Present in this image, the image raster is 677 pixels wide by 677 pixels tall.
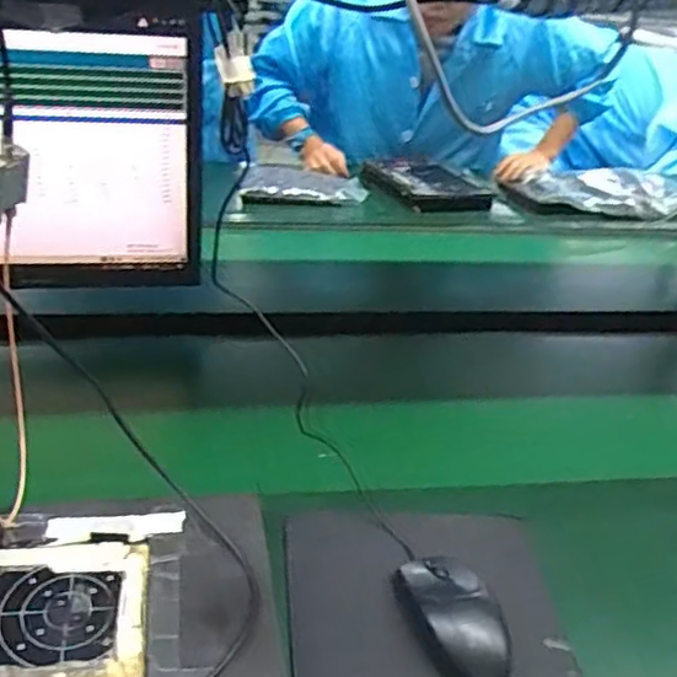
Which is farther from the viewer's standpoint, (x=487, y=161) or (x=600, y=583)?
(x=487, y=161)

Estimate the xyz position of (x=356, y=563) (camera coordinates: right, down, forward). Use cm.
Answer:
(1.4, 17.6, 56.1)

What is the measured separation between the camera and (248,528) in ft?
1.841

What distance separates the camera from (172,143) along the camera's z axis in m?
0.746

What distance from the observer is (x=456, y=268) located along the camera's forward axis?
117.3 cm

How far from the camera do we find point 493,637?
0.513 meters

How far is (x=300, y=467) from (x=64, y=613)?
268mm

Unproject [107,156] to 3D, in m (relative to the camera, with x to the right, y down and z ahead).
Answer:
(-0.231, -0.180, 0.738)

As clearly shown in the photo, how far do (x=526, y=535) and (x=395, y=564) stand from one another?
0.397ft

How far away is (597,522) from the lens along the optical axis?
634 millimetres

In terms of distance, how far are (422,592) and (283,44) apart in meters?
1.157

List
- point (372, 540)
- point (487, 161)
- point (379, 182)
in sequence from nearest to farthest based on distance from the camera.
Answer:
point (372, 540)
point (379, 182)
point (487, 161)

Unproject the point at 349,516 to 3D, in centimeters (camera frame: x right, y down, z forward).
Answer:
(0.9, 14.8, 59.9)

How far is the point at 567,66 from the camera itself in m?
1.501

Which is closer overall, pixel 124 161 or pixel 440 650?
pixel 440 650

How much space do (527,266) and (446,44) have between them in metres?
0.466

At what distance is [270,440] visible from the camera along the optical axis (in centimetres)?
68.9

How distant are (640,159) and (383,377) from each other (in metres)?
1.182

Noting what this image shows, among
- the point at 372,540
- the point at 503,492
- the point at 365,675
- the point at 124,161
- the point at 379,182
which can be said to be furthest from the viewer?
the point at 379,182

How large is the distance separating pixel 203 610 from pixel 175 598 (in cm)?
2.2

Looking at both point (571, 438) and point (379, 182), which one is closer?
point (571, 438)

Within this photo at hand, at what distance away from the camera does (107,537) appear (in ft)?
1.707

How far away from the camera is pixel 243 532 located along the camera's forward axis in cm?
55.7
